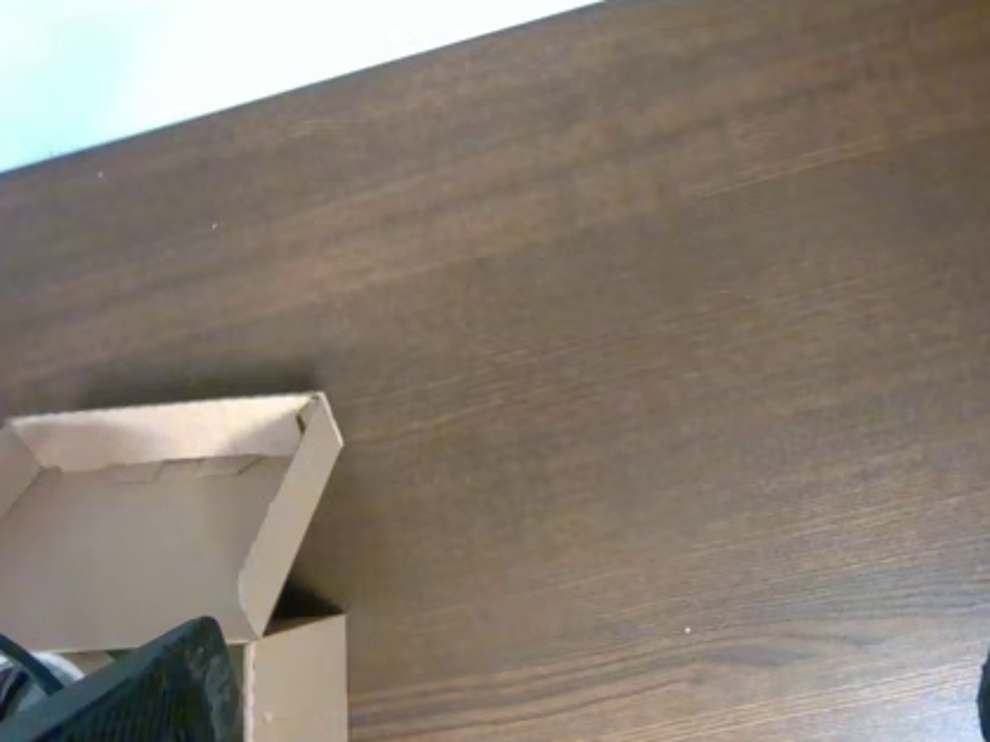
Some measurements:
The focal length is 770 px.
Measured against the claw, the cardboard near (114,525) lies left.
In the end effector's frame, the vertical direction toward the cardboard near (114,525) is down.
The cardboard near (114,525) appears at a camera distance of 421 millimeters.
